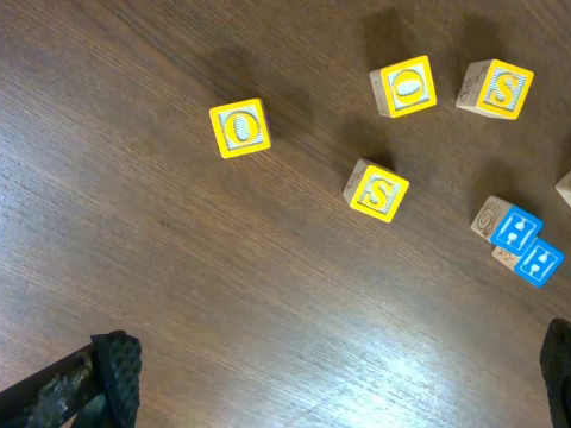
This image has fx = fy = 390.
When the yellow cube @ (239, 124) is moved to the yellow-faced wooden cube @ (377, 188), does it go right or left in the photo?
Right
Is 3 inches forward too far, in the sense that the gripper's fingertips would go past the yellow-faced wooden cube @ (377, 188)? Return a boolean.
False
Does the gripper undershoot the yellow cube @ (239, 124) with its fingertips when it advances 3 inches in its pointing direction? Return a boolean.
True
